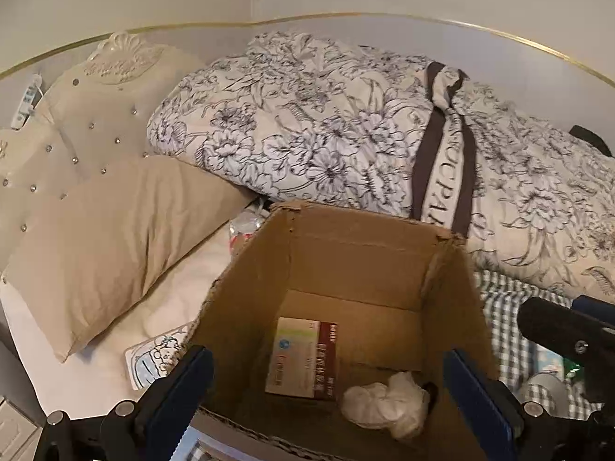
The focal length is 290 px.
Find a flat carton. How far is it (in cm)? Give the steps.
Location: (303, 358)
Endpoints: (271, 355), (335, 362)
Size in the image = √((335 - 271)² + (362 - 355)²) = 64 px
Physical size ≈ 6.9 cm
Distance from the camera = focal length · physical size / size in the image = 290 · 6.9 / 64 = 31.3 cm
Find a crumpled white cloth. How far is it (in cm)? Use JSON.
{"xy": [385, 402], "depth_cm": 25.9}
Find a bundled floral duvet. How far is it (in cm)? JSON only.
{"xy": [339, 126], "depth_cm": 48.3}
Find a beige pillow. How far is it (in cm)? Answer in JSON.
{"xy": [107, 237], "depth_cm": 35.2}
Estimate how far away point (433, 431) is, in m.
0.24
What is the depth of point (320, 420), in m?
0.27
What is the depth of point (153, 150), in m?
0.58
